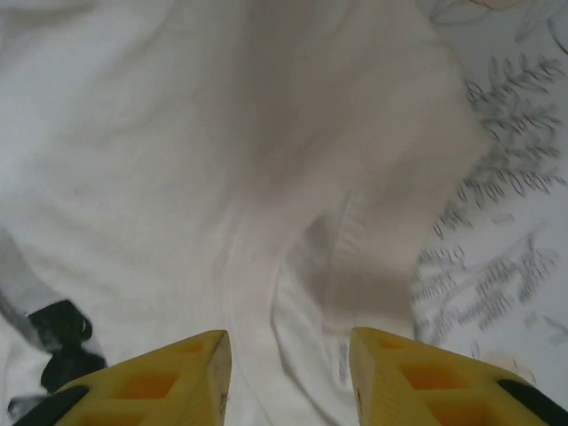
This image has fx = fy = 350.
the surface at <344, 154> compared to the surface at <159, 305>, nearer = the surface at <344, 154>
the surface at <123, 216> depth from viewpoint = 16.2 centimeters
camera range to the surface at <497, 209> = 11.0 centimeters
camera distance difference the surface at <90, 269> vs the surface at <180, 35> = 4.8 centimeters
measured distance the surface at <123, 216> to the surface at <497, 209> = 15.3 centimeters
